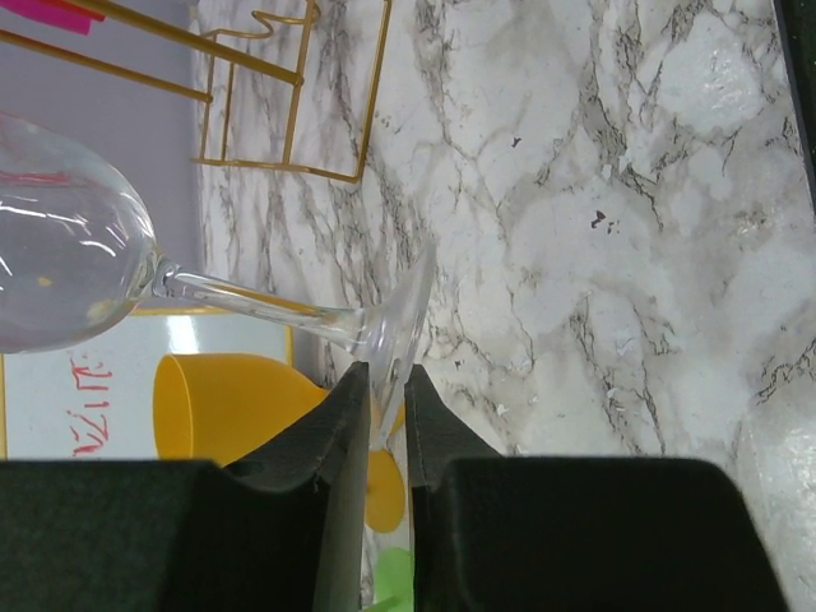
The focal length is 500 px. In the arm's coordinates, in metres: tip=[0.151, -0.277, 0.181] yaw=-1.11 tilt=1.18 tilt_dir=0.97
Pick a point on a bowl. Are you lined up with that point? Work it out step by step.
Bowl: at (64, 255)
Where the gripper would land, going straight down: (645, 362)
Error right in the image ≈ -0.066 m
Error up in the image ≈ 0.037 m
Image right, in the arm's axes = (cos(yaw), sin(yaw)) = (cos(-1.11), sin(-1.11)) = (0.445, -0.896)
Image up, in the arm's axes = (-sin(yaw), cos(yaw)) = (0.896, 0.445)
Move = error right * image right + error up * image up = -0.066 * (0.445, -0.896) + 0.037 * (0.896, 0.445) = (0.004, 0.076) m
Target = tip + move = (0.151, -0.277) + (0.004, 0.076) = (0.155, -0.201) m
Distance to move = sqrt(0.004^2 + 0.076^2) = 0.076 m
Lined up (within 0.02 m)? 0.076 >= 0.02, so no
